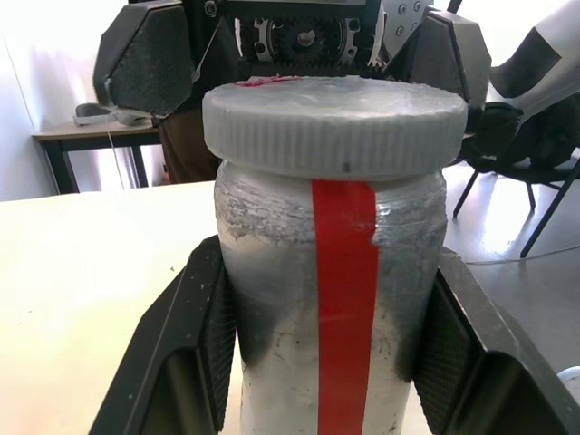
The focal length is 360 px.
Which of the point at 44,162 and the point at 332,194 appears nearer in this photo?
the point at 332,194

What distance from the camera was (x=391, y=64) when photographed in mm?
128

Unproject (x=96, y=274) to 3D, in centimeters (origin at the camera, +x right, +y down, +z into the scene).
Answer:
(-18.2, 5.3, 33.5)

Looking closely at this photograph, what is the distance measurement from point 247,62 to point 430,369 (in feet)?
0.399

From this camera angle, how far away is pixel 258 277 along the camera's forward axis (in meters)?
0.065

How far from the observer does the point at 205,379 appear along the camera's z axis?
2.44 inches

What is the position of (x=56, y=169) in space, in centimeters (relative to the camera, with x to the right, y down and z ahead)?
(-69.4, -14.6, 105.5)

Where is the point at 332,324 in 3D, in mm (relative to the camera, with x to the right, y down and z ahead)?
(8, 19, 64)

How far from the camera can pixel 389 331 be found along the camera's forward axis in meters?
0.066

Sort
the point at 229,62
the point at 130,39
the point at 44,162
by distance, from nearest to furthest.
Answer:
the point at 130,39
the point at 229,62
the point at 44,162

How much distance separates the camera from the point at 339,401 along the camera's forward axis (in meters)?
0.073

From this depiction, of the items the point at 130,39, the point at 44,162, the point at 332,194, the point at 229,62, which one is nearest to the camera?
the point at 332,194

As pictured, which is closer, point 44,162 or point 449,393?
point 449,393

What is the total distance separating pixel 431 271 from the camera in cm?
6.6

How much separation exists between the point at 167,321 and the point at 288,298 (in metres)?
0.022

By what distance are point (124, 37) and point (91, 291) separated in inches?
11.41

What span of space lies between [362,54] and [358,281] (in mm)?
103

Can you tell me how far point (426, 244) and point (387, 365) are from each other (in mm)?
27

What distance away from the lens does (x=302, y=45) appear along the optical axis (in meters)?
0.134

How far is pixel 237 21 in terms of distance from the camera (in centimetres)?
13.0

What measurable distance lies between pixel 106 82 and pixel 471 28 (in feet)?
0.261

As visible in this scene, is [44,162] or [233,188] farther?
[44,162]

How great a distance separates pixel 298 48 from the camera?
134 millimetres
